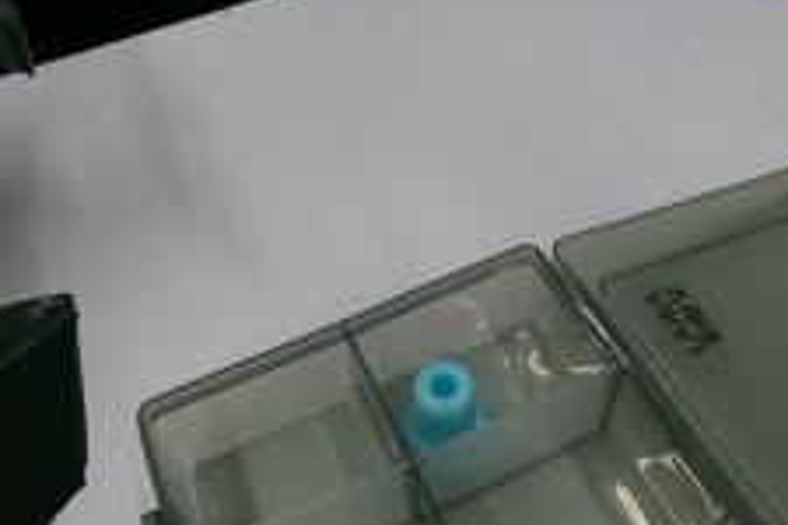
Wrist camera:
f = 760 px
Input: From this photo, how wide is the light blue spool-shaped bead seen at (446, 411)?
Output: 2.0cm
